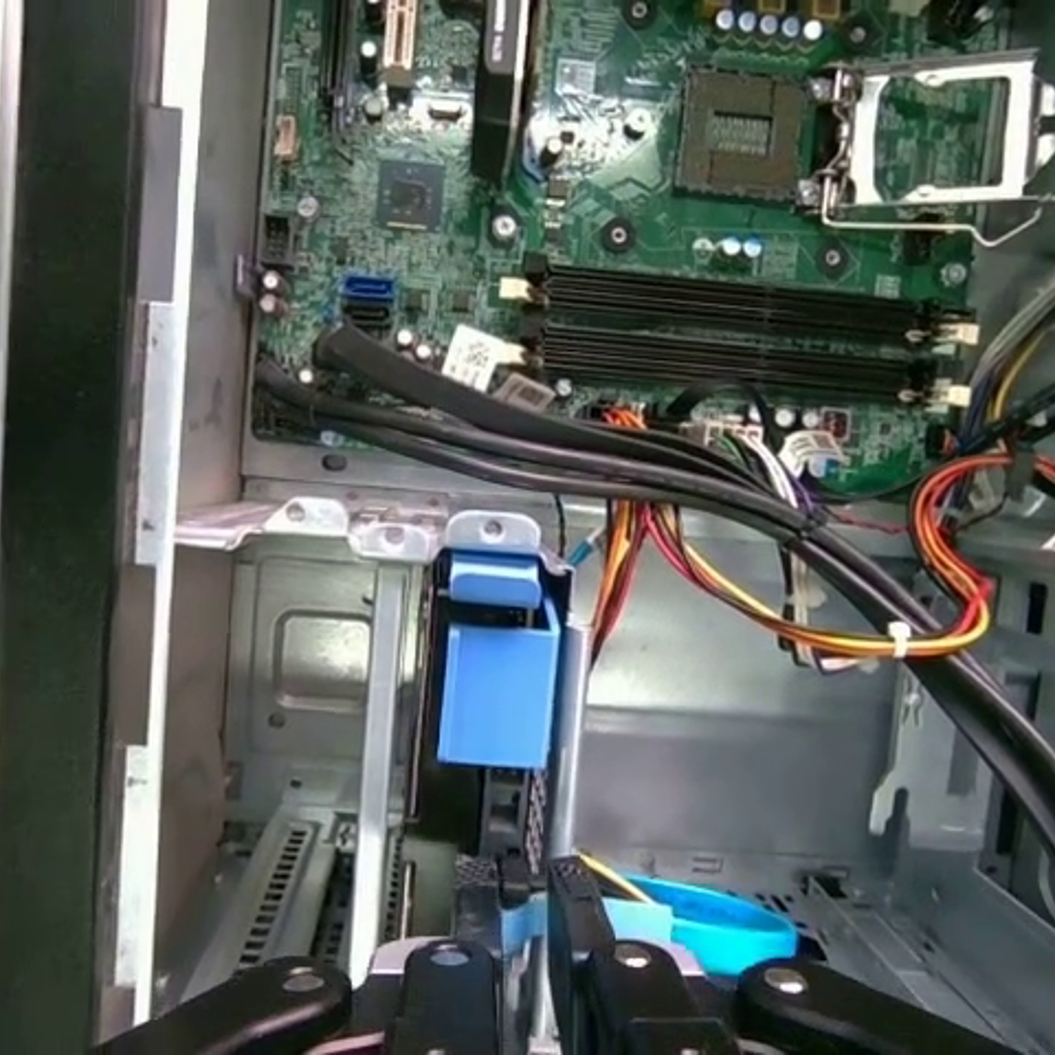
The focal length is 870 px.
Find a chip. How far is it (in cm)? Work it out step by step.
Location: (741, 119)
Opposite edges: (736, 196), (748, 74)
Size in the image = √((748 − 736)² + (196 − 74)²) = 123 px
True size ≈ 4.1 cm
Depth = focal length × true size / size in the image = 870 × 4.1 / 123 = 29.0 cm
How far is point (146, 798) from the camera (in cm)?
15.2
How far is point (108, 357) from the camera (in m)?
0.139
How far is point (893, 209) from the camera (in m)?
0.294
